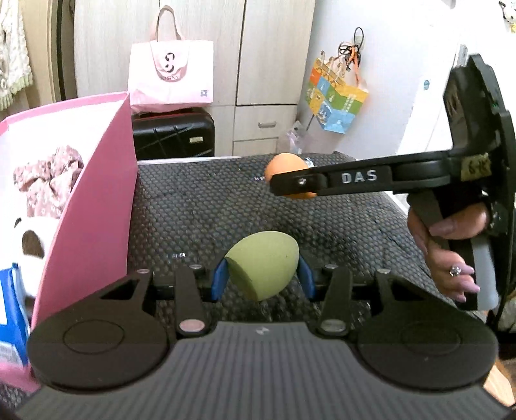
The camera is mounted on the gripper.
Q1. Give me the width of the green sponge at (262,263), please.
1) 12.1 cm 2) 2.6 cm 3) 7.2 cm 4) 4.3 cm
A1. 4) 4.3 cm

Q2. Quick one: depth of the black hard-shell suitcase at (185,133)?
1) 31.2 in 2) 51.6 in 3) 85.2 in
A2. 1) 31.2 in

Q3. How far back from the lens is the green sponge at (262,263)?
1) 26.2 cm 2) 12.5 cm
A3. 2) 12.5 cm

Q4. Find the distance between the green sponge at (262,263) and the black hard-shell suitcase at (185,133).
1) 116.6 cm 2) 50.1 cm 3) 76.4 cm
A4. 3) 76.4 cm

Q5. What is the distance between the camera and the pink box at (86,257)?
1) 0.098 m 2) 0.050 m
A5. 1) 0.098 m

